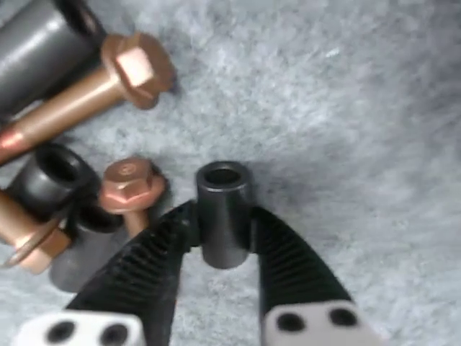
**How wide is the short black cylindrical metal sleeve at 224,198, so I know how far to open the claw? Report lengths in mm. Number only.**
18

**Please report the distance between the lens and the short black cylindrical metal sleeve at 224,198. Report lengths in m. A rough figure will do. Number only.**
0.10

